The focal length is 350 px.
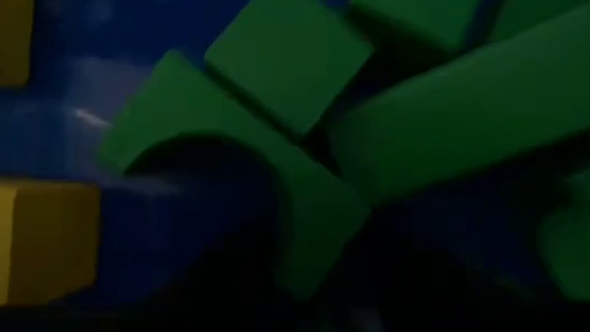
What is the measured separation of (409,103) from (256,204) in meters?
0.05

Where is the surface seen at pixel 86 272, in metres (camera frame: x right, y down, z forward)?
(-0.060, 0.031, 0.098)

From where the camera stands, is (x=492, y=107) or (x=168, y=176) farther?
(x=168, y=176)

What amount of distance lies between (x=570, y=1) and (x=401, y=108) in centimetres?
5.3

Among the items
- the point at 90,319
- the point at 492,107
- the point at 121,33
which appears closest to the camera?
the point at 90,319

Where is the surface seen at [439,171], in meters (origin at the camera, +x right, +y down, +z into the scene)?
(0.034, 0.001, 0.085)

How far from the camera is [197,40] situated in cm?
10.7

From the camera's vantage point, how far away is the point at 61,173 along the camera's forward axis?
10.1cm

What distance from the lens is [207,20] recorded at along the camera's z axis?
107mm

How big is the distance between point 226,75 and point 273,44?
0.046 feet

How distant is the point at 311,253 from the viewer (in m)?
0.09

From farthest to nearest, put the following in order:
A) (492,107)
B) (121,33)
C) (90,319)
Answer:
(121,33) → (492,107) → (90,319)

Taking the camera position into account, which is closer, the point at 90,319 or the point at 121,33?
the point at 90,319

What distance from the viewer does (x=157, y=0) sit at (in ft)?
0.34

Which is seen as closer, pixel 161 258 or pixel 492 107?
pixel 492 107

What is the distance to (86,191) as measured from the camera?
9.6 centimetres

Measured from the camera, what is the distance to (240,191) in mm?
109

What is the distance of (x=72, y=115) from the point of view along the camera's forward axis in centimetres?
10.1

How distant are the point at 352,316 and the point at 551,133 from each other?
0.07 metres

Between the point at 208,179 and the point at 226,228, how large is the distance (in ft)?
0.05

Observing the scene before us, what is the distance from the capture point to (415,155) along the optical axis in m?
0.09

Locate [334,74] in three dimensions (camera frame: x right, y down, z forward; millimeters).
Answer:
(10, -22, 88)

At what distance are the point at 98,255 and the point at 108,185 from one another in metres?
0.02
